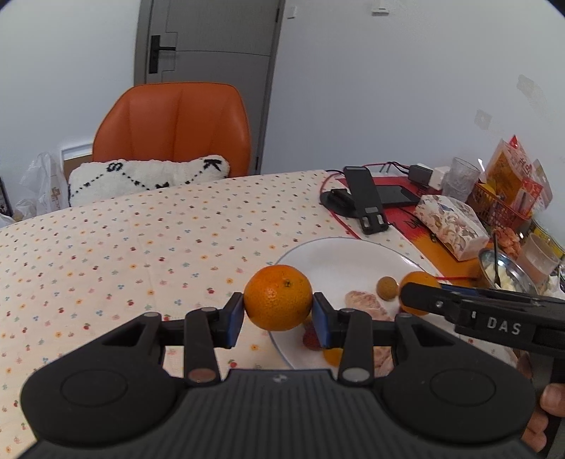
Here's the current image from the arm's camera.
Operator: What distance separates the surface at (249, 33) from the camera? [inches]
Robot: 50 in
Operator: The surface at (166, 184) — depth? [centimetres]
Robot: 63 cm
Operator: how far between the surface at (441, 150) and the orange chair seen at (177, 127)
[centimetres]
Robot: 85 cm
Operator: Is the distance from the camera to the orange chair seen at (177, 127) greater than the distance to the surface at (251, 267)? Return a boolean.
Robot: true
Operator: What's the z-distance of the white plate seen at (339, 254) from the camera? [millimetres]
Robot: 302 mm
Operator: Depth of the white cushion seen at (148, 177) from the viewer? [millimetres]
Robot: 605 mm
